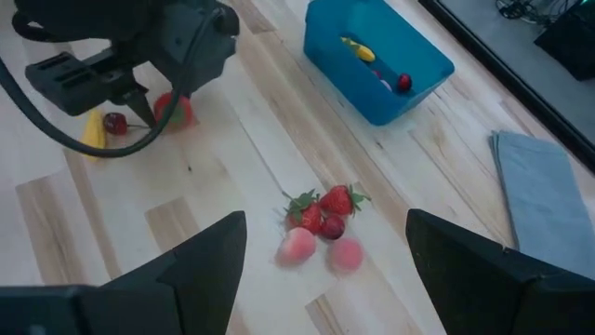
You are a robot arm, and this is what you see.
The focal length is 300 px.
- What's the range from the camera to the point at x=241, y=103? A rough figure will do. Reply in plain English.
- The distance between the lens and the point at x=241, y=103 is 37 centimeters.
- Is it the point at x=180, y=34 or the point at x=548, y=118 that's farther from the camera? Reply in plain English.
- Of the point at x=180, y=34 and the point at x=548, y=118, the one sitting further away is the point at x=548, y=118.
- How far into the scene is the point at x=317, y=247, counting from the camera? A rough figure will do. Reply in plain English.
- Relative to the camera, the point at x=317, y=247 sits at a depth of 31 centimeters.
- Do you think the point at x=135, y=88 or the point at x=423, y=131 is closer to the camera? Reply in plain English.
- Weighing the point at x=135, y=88 against the point at x=423, y=131 for camera distance, the nearer is the point at x=135, y=88.
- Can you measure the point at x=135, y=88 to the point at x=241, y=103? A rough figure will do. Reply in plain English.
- The actual distance between the point at x=135, y=88 and the point at x=241, y=103 is close to 13 centimeters.
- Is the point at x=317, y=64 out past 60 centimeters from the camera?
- no
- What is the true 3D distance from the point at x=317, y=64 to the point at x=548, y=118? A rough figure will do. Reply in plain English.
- The direct distance between the point at x=317, y=64 and the point at x=548, y=118 works out to 39 centimeters.
